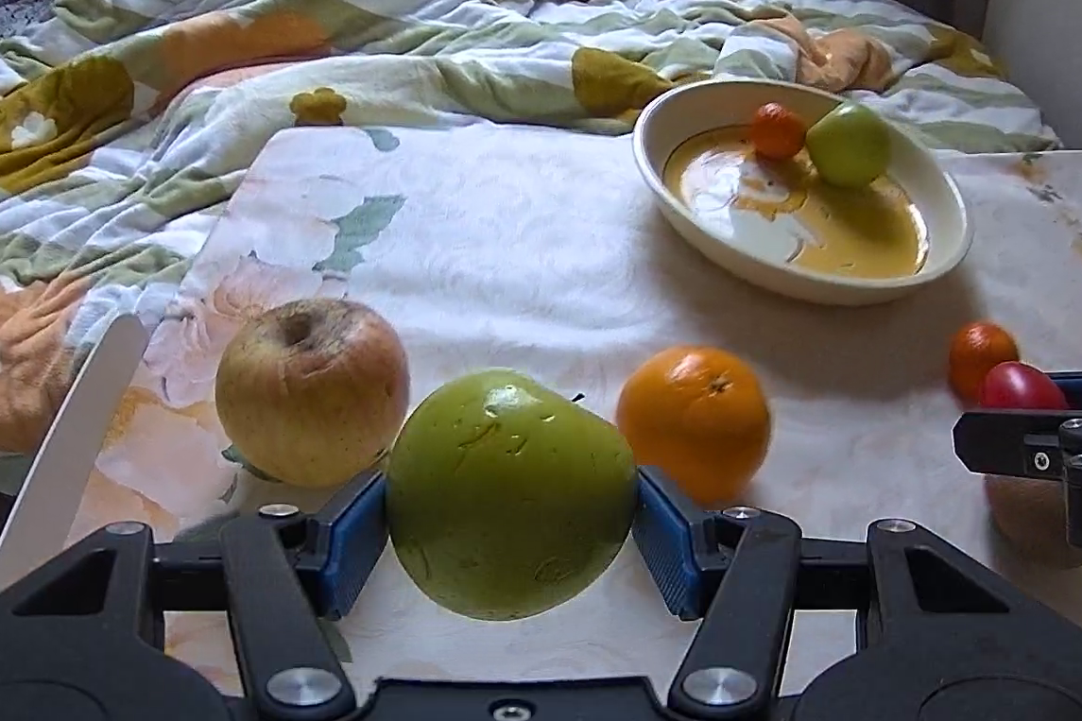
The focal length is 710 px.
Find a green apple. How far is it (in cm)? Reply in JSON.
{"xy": [509, 489], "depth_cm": 12.1}
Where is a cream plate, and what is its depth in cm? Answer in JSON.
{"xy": [688, 105], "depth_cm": 40.4}
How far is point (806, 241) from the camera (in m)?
0.347
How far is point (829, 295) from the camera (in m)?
0.297
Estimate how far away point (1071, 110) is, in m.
0.903
